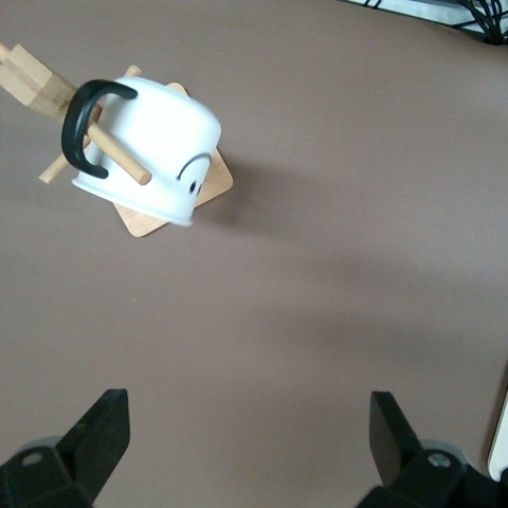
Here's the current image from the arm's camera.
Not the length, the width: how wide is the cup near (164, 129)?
10.3 cm
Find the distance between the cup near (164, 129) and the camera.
28.8 cm
